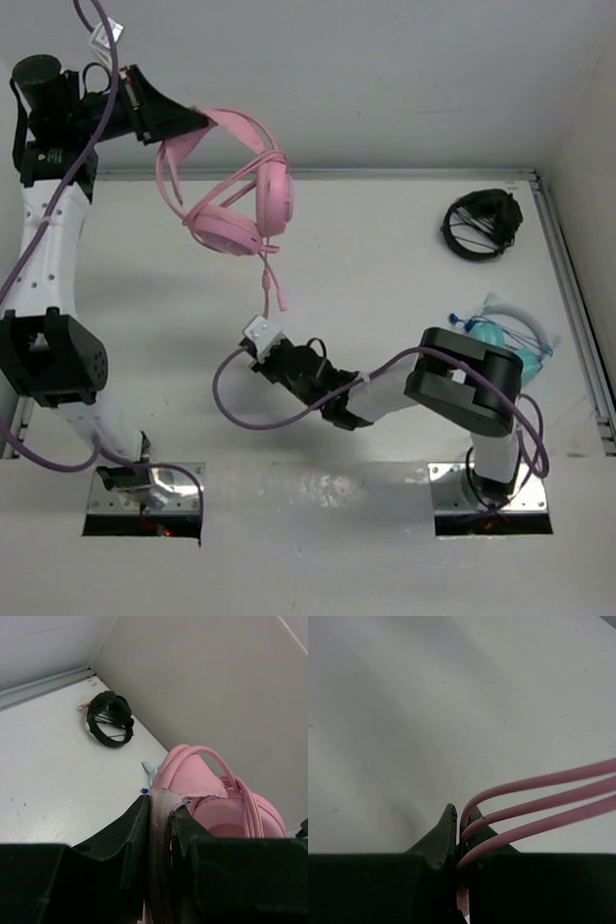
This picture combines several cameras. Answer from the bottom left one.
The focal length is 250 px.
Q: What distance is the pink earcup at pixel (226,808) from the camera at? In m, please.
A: 0.22 meters
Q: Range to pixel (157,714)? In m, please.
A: 1.00 meters
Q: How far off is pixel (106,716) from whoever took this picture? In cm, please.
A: 84 centimeters
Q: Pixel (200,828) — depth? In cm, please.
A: 9 centimeters
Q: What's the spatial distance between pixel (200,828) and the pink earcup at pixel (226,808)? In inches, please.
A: 6 inches
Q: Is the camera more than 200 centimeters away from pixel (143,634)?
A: no
